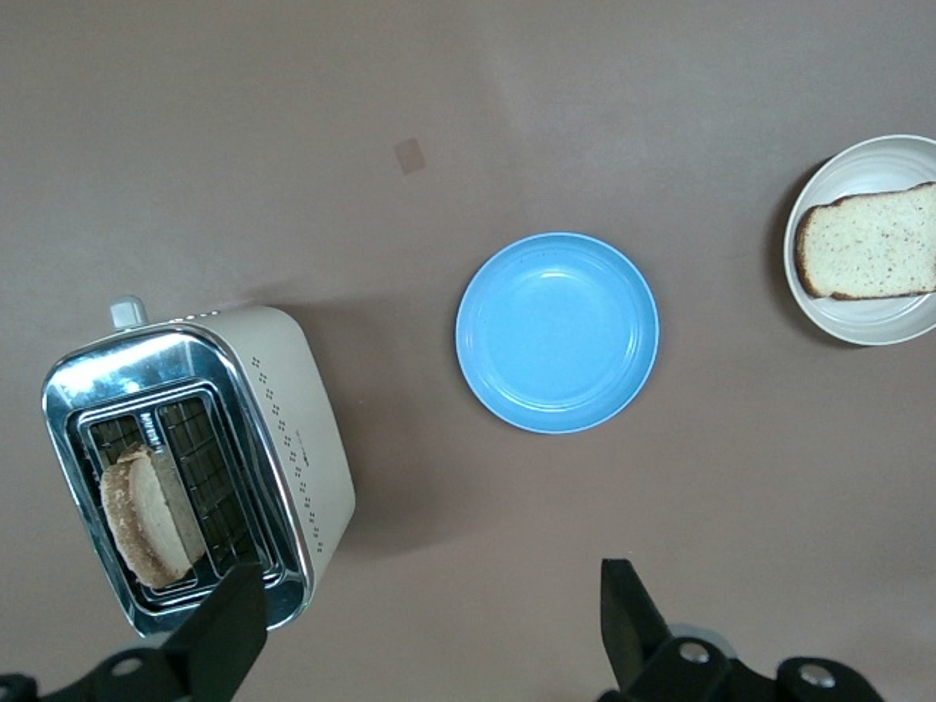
Pushing the cream toaster from its left side in the image, would it travel toward the edge or the middle of the photo?
Answer:
The middle
To centre the cream toaster in view, should the wrist camera pan left or right?
Answer:
Left
